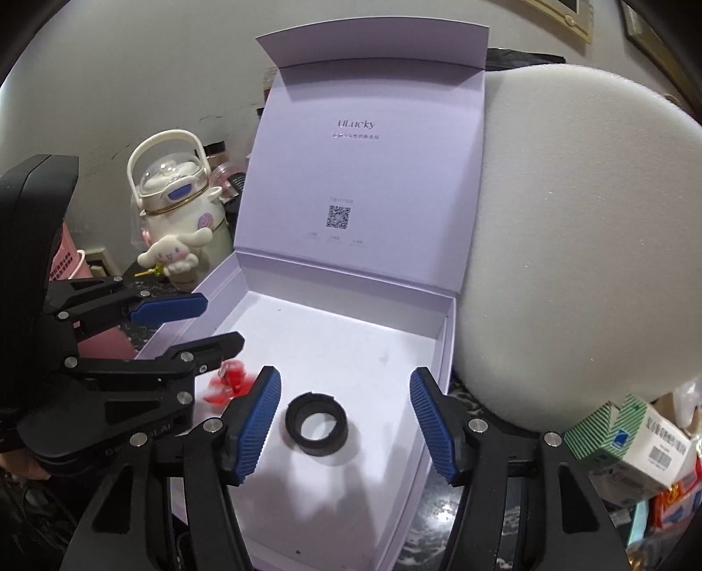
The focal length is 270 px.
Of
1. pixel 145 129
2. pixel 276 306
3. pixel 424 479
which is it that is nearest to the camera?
pixel 424 479

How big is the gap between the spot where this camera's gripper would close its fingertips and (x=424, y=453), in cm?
7.1

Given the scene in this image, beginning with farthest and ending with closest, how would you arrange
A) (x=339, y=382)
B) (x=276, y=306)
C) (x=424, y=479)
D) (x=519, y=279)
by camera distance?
(x=276, y=306), (x=339, y=382), (x=519, y=279), (x=424, y=479)

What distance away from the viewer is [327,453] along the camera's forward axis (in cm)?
16.9

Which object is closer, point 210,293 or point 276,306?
point 210,293

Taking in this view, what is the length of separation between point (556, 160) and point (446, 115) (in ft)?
0.382

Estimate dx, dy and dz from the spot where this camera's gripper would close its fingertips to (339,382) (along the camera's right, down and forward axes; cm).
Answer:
(-0.6, 3.1, 8.7)

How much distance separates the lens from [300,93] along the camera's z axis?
21.7 cm

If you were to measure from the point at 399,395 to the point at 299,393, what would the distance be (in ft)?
0.268

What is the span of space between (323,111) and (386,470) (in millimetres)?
309

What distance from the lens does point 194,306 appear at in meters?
0.167

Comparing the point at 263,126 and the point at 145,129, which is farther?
the point at 145,129

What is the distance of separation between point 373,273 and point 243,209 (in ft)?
0.492

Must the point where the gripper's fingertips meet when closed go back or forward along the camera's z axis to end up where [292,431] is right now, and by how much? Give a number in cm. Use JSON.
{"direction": "forward", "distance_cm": 3.3}

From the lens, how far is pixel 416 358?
0.229 m

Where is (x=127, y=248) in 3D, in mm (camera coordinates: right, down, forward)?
(-664, -156, 616)

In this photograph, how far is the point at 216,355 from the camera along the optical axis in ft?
0.446

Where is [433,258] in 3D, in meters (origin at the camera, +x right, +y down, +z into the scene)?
(0.070, -0.033, 0.205)

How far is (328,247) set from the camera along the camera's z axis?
0.231m

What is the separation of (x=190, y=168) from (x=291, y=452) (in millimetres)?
279

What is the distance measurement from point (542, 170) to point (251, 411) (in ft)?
0.630

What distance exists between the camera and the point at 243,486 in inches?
5.97

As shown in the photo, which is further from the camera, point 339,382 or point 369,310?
point 369,310

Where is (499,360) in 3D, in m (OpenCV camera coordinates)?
(0.112, 0.044, 0.170)

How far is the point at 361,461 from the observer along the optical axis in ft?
0.551

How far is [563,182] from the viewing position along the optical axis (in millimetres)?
102

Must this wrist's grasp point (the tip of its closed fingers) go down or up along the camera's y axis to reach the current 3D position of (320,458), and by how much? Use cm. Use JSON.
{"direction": "down", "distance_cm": 7.7}
